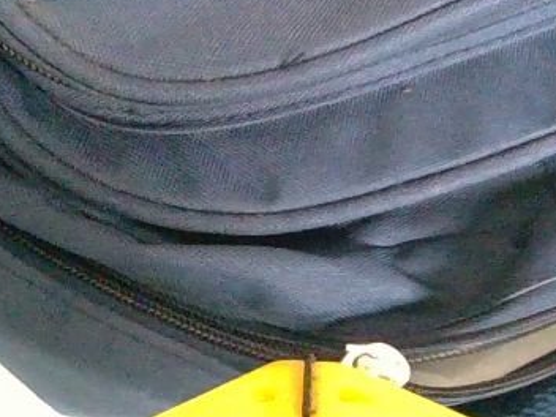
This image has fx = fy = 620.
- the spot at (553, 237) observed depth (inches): 6.2
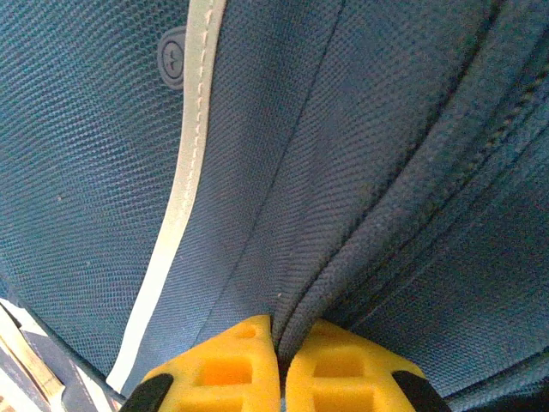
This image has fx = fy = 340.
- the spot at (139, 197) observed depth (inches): 4.1
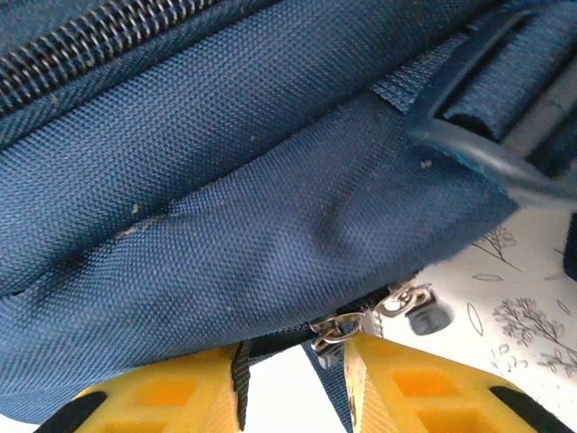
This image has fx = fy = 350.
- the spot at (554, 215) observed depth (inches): 5.7
